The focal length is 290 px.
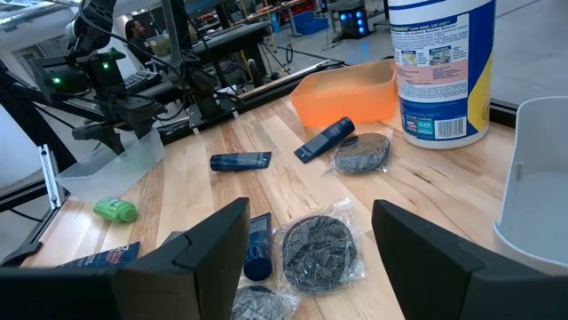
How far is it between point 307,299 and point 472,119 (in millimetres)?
285

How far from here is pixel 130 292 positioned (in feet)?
0.127

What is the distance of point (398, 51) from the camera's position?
0.347 metres

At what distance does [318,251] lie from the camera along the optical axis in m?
0.289

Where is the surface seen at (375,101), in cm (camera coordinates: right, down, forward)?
(15.1, -9.9, 47.7)

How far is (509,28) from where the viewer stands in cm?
316.0

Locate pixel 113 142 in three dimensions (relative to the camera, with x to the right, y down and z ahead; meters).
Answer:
(-0.339, -0.038, 0.567)

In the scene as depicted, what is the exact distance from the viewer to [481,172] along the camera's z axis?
1.069 feet

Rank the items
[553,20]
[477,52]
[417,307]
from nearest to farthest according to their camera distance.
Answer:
1. [417,307]
2. [477,52]
3. [553,20]

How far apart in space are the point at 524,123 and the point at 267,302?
291mm

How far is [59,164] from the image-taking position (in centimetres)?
66.7

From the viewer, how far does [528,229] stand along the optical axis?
246 millimetres

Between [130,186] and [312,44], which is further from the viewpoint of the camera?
[312,44]

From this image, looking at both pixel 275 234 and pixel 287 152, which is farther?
pixel 287 152

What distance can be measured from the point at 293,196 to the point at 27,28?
5.062 m

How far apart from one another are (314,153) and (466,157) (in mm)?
204

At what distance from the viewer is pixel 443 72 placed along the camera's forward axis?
1.055 feet

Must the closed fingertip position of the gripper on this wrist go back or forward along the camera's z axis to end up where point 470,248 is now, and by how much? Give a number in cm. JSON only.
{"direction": "back", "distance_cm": 4.1}

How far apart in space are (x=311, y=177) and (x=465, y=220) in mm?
199

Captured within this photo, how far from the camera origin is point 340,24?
4.460 meters

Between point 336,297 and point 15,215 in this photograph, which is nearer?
point 336,297

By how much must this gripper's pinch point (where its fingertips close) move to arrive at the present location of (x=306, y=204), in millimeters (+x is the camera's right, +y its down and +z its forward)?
(18, 36, 260)

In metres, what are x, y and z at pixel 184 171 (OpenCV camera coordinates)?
(-0.197, 0.018, 0.568)

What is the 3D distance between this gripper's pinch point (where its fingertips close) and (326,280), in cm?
17.8

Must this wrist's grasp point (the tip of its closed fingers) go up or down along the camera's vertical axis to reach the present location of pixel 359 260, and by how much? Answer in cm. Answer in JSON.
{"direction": "down", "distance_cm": 7.5}

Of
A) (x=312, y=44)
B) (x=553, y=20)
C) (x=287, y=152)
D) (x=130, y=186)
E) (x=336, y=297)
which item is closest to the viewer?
(x=336, y=297)

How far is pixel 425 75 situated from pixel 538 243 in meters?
0.198
